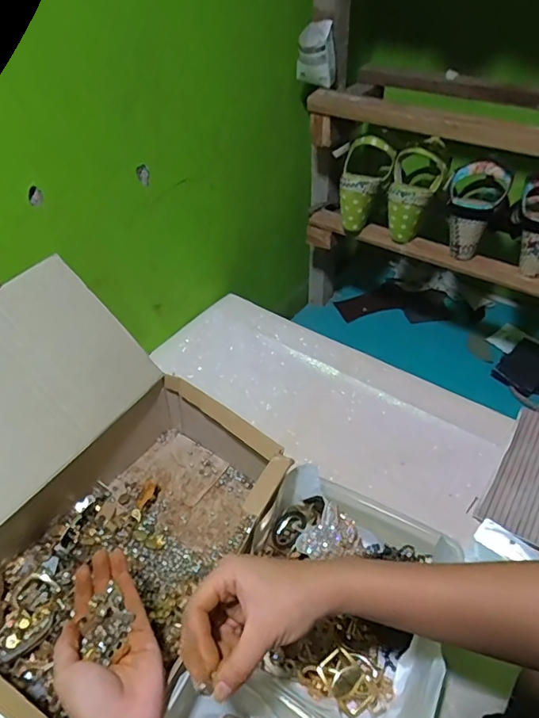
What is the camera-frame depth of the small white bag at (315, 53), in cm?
75.2
